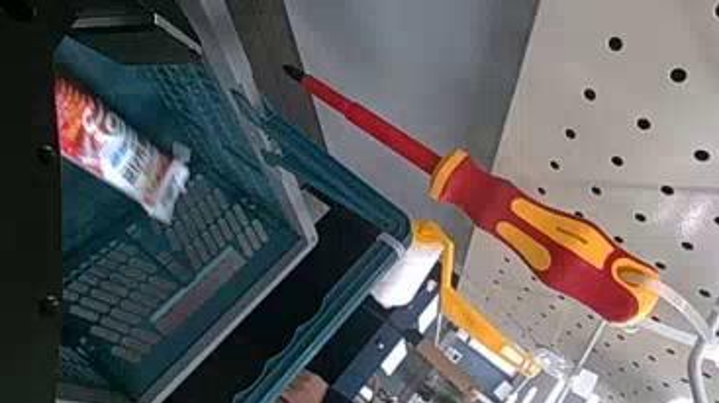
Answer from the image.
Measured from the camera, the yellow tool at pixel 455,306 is 33.4cm away.
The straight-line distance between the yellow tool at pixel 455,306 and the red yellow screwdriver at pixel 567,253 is 18.4cm.
